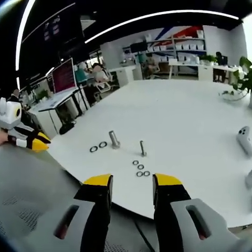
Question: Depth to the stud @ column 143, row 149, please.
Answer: about 32.4 centimetres

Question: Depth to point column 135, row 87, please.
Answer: about 99.7 centimetres

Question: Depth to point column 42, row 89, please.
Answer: about 308.6 centimetres

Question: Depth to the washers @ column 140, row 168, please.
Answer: about 30.5 centimetres

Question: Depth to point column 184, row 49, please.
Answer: about 344.6 centimetres

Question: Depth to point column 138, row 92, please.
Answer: about 86.1 centimetres

